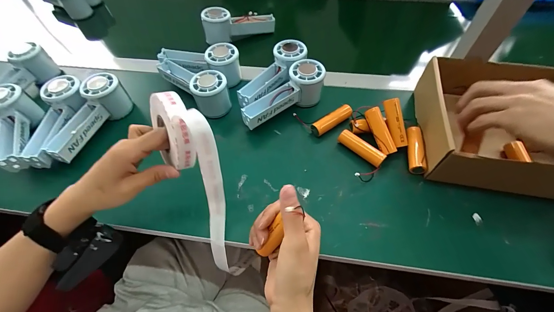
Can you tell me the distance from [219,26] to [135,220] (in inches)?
15.81

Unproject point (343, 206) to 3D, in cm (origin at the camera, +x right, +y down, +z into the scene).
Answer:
(8.9, 6.9, 34.0)

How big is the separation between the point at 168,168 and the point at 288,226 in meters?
0.145

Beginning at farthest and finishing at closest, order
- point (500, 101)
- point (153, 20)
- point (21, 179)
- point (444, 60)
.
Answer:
point (153, 20)
point (21, 179)
point (444, 60)
point (500, 101)

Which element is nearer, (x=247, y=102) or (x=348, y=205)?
(x=348, y=205)

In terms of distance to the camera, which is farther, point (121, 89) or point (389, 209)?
point (121, 89)

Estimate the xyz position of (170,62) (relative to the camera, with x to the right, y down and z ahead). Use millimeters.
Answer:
(-193, -170, 457)

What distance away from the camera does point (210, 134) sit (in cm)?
24.0

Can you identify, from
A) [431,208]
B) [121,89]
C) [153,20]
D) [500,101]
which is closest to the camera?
[500,101]

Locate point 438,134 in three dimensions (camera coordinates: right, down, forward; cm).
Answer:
(21.1, -2.8, 32.8)

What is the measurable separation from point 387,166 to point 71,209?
0.390m

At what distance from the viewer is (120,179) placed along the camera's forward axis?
0.254 metres

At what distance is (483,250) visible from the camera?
0.992ft

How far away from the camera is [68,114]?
404 millimetres

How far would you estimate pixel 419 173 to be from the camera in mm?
357

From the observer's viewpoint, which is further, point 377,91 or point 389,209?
point 377,91

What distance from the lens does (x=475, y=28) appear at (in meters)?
0.362

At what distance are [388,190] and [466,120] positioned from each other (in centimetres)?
13.2

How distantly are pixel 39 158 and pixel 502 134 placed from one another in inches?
26.70

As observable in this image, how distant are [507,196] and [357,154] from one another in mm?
202

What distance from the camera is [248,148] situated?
0.399 m

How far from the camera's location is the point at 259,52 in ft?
1.945

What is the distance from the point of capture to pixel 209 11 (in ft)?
1.682
